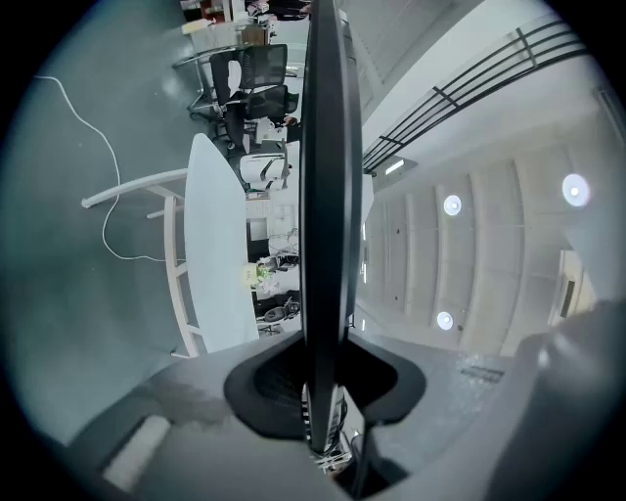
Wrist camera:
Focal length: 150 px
In this image, the depth of pixel (441, 224) is roughly 388 centimeters.
In the comparison between pixel (373, 147) and pixel (438, 302), the closer to the camera is pixel (373, 147).
Pixel (418, 306) and pixel (378, 207) are 463 centimeters apart.
The estimated depth of pixel (378, 207) from the camera is 656 centimeters.
